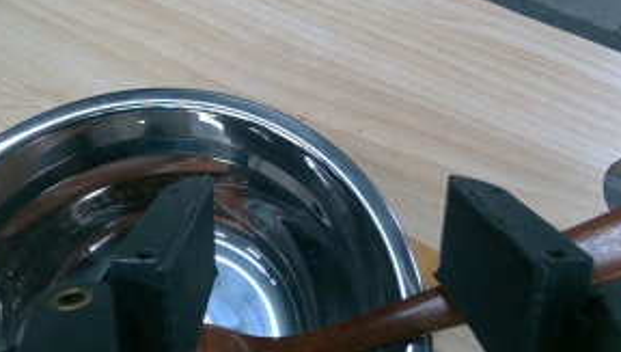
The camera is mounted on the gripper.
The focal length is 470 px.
Query: Estimate, in the real 3D scene, the distance from the point at (132, 55) to the point at (604, 327). Report lengths in metres. Round it.
Result: 0.21 meters
Query: Estimate, in the real 3D scene, the distance from the point at (486, 251) to the point at (11, 325). Report lengths in metres. Round it.
Result: 0.13 meters
Query: Estimate, in the real 3D scene, the distance from the point at (466, 337) to the point at (384, 63). Report lengths in metres. Round it.
Result: 0.13 meters
Query: the depth at the point at (466, 337)? Report lengths in metres. Round it.
Result: 0.16 meters
